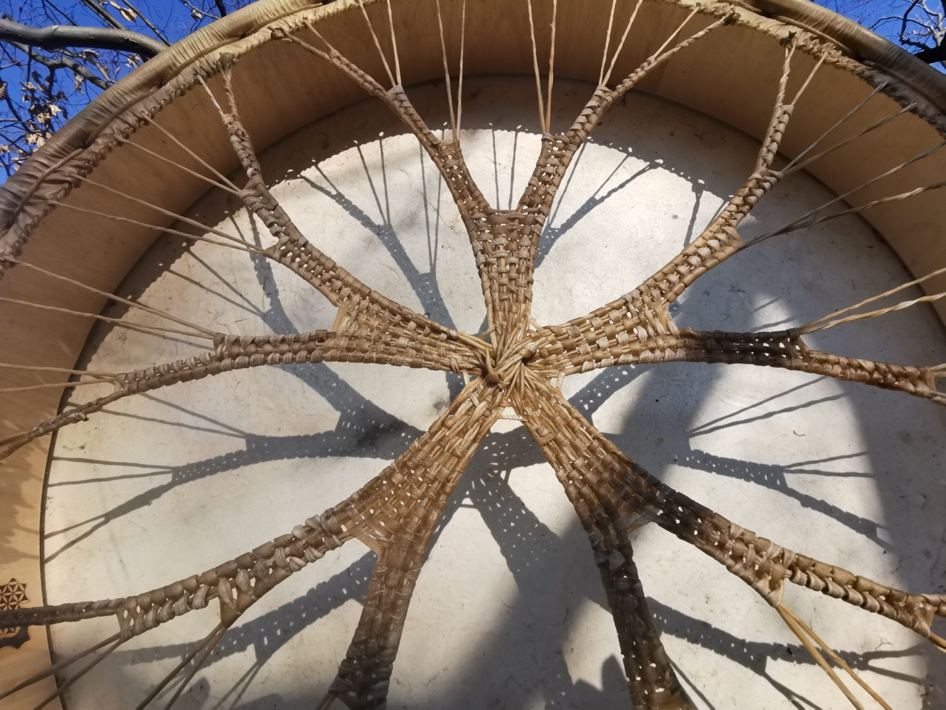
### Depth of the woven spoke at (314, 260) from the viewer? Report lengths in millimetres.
Around 305 millimetres

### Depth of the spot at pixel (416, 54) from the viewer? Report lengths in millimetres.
Around 396 millimetres

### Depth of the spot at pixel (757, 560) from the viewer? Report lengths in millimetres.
Around 253 millimetres

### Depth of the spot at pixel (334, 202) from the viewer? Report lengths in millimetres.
Around 399 millimetres

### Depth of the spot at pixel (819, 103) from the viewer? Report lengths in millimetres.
Around 354 millimetres

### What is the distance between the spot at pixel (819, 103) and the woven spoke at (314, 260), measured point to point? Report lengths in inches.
Around 10.9 inches

